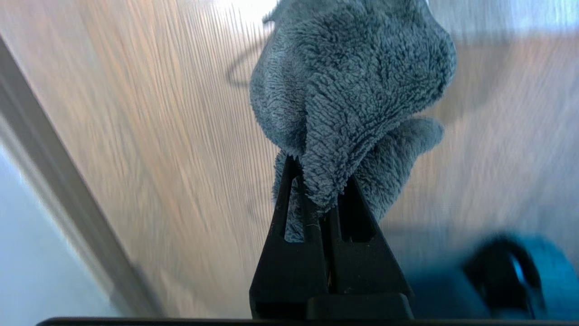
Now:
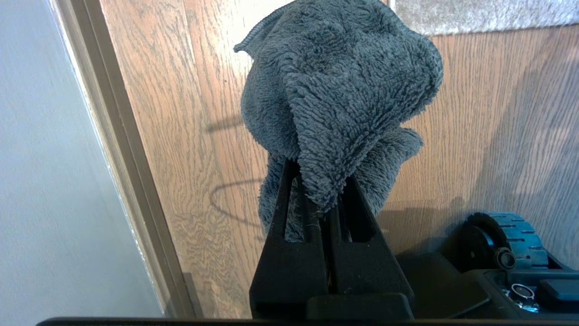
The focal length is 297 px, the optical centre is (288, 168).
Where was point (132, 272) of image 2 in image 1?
[60, 268]
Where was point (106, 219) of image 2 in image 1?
[16, 226]
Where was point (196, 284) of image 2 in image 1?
[143, 268]
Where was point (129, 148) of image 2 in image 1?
[43, 149]
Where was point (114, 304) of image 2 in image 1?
[35, 303]
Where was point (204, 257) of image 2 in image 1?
[146, 247]
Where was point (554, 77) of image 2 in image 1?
[505, 91]
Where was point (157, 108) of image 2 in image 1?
[69, 107]
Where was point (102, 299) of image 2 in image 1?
[16, 302]
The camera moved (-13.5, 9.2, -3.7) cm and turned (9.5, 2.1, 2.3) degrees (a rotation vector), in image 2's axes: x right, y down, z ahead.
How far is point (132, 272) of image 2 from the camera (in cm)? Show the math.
In image 1: (60, 268)
Lens distortion: small
With the camera's turn undone = (60, 268) rotated by (-9.5, -2.1, -2.3) degrees = (29, 342)
Parallax in x = 29 − 132 = -103 px
Pixels from centre = 29 − 288 = -259 px
Depth = (focal length × move right − pixels from centre × move ahead) / parallax = (297 × (-13.5) − (-259) × (-3.7)) / (-103) = (-4009.5 − 958.3) / (-103) = -4967.8 / (-103) = 48.2 cm
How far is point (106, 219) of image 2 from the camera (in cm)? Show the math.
In image 1: (16, 226)
Lens distortion: small
With the camera's turn undone = (16, 226) rotated by (-9.5, -2.1, -2.3) degrees = (-16, 295)
Parallax in x = -16 − 106 = -122 px
Pixels from centre = -16 − 288 = -304 px
Depth = (focal length × move right − pixels from centre × move ahead) / parallax = (297 × (-13.5) − (-304) × (-3.7)) / (-122) = (-4009.5 − 1124.8) / (-122) = -5134.3 / (-122) = 42.1 cm
